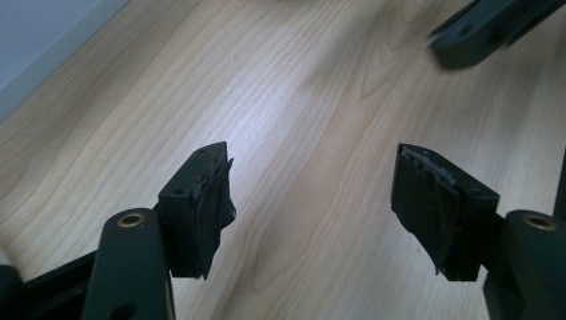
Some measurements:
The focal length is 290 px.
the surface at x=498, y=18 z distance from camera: 9.4 cm
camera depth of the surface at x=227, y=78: 17.5 cm
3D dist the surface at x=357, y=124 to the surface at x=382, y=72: 4.5 cm
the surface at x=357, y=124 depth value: 17.3 cm
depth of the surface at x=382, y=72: 18.9 cm
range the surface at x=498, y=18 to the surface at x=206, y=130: 13.5 cm
